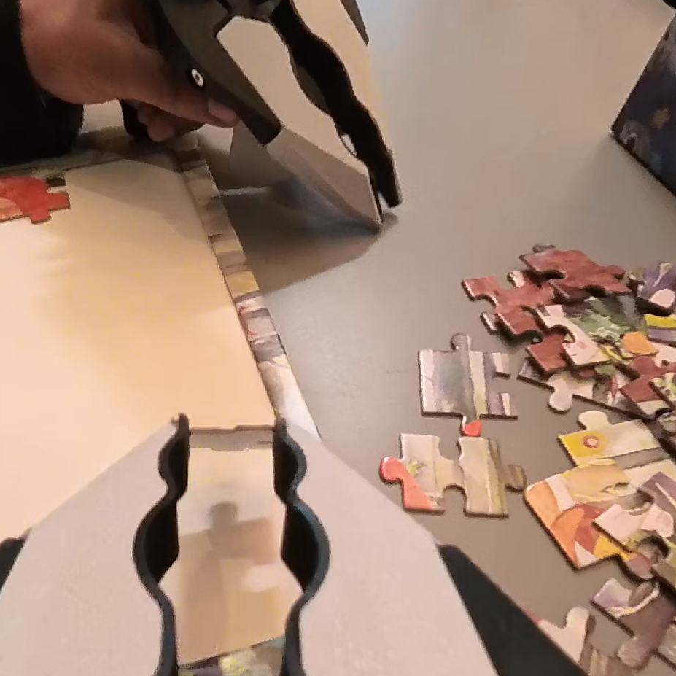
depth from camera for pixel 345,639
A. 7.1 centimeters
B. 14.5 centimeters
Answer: A.
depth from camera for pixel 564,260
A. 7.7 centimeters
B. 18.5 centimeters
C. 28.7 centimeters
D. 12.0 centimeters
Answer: C.
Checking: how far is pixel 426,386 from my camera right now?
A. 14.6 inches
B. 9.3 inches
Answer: B.
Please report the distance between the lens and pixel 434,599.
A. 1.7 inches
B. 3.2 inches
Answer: B.
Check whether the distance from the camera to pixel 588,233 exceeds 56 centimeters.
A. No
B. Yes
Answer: A.
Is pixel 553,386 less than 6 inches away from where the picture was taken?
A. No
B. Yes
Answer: A.
